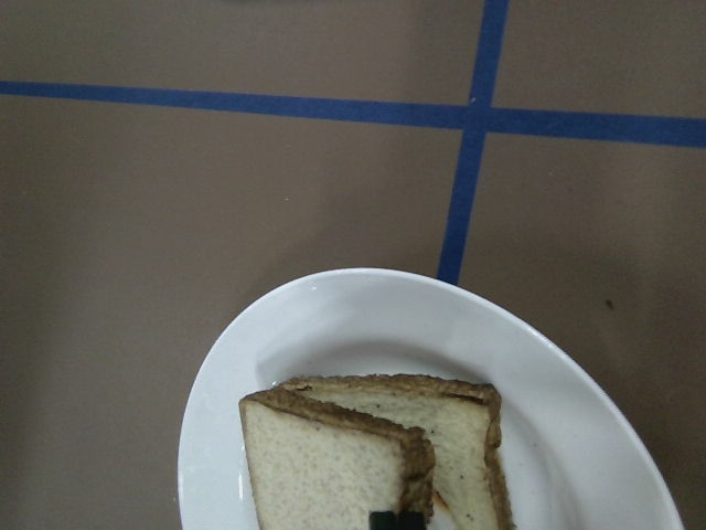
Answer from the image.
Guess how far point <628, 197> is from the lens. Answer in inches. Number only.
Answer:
7.5
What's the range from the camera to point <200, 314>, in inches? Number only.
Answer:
11.8
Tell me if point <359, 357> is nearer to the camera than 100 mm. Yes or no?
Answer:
No.
